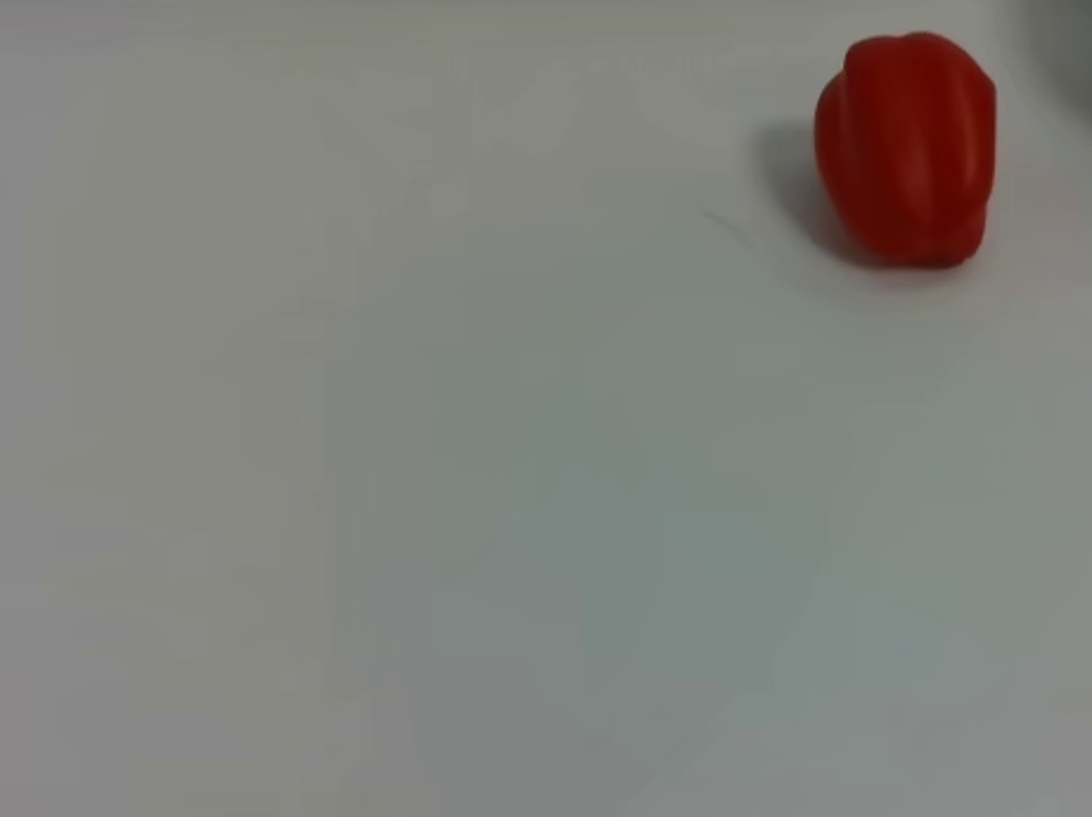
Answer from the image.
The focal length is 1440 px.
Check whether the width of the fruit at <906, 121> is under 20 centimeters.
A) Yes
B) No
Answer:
A
